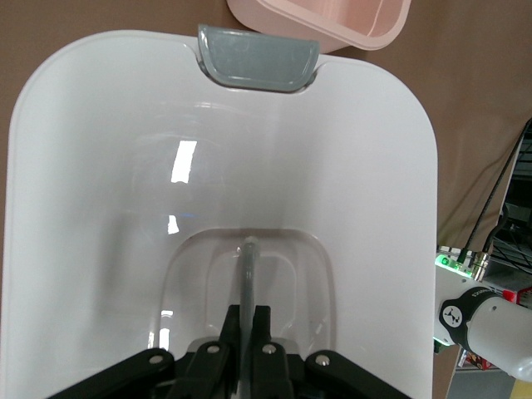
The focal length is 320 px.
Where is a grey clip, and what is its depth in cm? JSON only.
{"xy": [241, 58], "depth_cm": 15.9}
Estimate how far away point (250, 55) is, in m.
0.159
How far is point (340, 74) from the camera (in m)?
0.176
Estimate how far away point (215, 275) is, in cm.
19.0
